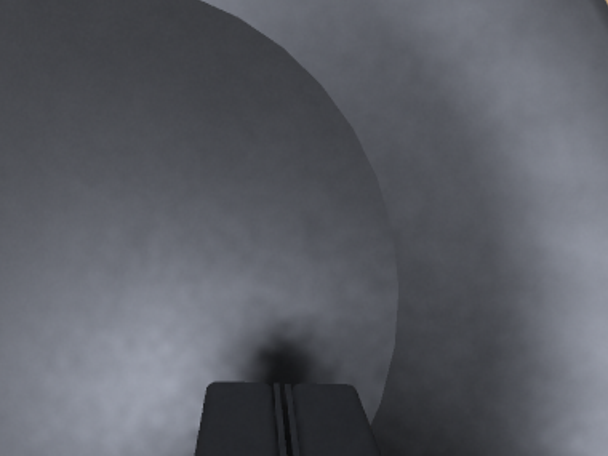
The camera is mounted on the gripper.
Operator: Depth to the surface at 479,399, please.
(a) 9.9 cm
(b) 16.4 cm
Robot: (b)
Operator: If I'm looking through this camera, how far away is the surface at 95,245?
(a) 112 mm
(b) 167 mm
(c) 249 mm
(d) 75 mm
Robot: (b)
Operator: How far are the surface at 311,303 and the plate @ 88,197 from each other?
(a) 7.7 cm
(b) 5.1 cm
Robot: (b)
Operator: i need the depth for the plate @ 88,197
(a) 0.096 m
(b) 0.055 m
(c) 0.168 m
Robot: (c)
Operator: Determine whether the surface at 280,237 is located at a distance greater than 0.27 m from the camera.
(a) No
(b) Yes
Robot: (a)
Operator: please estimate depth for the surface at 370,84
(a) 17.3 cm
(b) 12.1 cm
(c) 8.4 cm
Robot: (a)
